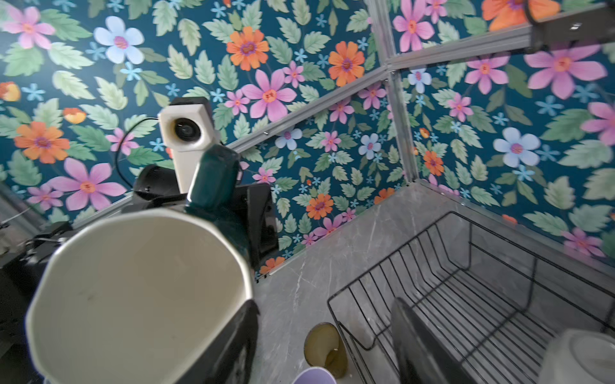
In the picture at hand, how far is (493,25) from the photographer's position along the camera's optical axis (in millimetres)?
389

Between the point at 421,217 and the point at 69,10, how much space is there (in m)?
0.979

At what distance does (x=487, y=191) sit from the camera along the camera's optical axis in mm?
565

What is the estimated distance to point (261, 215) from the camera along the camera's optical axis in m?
0.197

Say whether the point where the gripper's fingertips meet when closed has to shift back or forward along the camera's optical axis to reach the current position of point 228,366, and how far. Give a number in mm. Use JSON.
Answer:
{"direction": "back", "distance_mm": 24}

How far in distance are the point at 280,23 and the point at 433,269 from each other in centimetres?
69.5

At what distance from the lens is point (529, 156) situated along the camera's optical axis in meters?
0.433

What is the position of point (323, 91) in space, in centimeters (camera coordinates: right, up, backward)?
(2.0, 26.9, -64.8)

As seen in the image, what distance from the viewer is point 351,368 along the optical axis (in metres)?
0.425

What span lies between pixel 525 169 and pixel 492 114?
0.127 m

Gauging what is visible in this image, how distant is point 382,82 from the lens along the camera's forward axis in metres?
0.697

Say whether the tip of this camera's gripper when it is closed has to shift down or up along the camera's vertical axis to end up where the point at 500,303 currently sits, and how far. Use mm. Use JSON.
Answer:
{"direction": "down", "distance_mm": 157}

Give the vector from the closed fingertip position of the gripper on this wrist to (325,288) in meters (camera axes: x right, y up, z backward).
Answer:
(0.021, -0.209, -0.497)

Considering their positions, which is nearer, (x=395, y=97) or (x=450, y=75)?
(x=450, y=75)

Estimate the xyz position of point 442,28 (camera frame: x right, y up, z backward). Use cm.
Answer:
(27.8, 32.8, -47.8)

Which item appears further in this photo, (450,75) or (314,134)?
(314,134)

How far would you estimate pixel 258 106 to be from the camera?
2.015 feet

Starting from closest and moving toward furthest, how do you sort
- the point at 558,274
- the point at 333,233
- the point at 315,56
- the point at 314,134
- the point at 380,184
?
the point at 558,274, the point at 315,56, the point at 314,134, the point at 333,233, the point at 380,184

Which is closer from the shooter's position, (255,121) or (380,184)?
(255,121)

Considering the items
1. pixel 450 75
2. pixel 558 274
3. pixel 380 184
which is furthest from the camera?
pixel 380 184

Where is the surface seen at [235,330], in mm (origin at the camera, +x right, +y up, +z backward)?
(-30, -49, -78)

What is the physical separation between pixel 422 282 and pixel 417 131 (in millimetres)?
440

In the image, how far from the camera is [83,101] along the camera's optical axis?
512mm

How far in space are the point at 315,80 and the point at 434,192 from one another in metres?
0.513

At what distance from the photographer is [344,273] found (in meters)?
0.608

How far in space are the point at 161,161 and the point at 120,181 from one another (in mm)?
115

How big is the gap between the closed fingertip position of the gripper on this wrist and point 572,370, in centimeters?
32.3
